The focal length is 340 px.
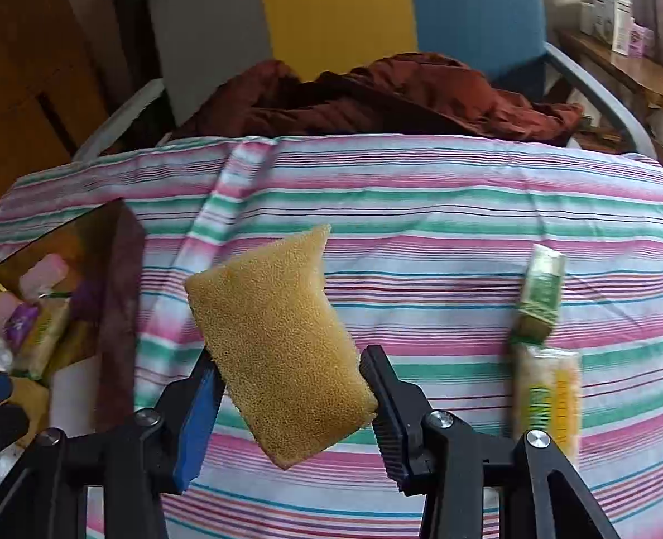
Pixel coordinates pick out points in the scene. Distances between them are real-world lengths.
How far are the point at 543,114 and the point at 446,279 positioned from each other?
0.412 metres

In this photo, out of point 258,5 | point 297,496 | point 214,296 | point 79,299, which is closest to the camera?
point 214,296

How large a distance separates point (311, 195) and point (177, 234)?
0.480ft

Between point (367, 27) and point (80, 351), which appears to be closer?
point (80, 351)

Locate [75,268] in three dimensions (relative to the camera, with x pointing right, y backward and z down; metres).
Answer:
(-0.306, -0.331, 0.001)

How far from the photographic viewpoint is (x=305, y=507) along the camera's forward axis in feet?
0.559

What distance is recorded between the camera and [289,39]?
0.756 m

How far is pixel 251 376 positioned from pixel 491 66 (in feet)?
3.109

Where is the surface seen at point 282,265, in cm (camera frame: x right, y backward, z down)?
(-1.6, -11.0, -0.1)

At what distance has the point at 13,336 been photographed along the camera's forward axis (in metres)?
0.247

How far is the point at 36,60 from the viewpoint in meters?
0.714

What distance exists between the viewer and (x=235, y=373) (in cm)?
9.7

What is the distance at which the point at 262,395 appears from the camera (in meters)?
0.094

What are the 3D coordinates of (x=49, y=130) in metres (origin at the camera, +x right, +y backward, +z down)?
(-1.015, -0.864, -0.515)

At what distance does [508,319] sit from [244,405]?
21.7 centimetres

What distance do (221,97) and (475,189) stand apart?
0.457m

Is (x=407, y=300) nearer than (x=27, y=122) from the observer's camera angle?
Yes

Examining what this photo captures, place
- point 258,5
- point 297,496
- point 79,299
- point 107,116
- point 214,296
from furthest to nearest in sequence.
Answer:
point 107,116 > point 258,5 > point 79,299 > point 297,496 > point 214,296

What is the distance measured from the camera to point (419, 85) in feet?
1.512

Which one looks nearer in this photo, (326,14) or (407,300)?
(407,300)

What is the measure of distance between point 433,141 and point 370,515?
15.24 inches

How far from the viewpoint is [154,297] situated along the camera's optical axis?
0.934 feet

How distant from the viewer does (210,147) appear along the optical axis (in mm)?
445
